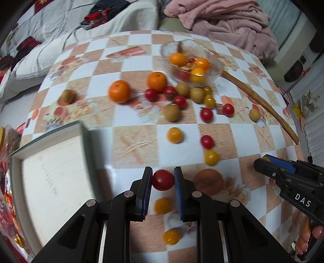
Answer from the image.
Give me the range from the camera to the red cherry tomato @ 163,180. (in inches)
approx. 4.3 inches
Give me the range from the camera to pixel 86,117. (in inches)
approx. 7.1 inches
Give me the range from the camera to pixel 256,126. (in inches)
approx. 8.4 inches
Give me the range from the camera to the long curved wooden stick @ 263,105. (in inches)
approx. 9.2 inches
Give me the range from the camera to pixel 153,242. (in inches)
approx. 5.0 inches
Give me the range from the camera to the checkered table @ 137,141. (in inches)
approx. 6.9 inches
